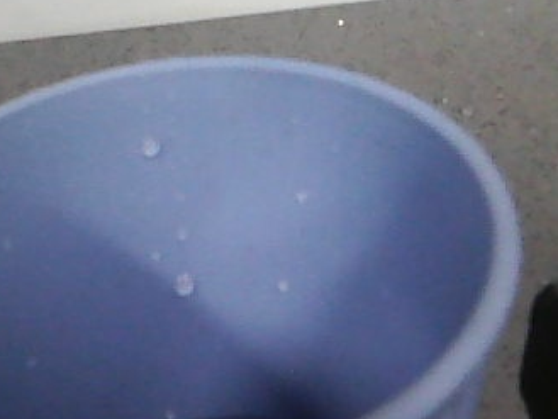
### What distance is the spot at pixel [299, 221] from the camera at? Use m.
About 0.148 m.

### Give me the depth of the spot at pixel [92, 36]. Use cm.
I'd estimate 41.4 cm.

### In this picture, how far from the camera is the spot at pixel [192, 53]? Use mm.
It's roughly 395 mm from the lens.

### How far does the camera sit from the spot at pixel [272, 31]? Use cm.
About 40.9 cm.

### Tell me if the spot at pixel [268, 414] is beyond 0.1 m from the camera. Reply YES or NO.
YES

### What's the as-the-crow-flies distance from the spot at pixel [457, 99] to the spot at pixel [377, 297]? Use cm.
Around 22.6 cm, point to point.

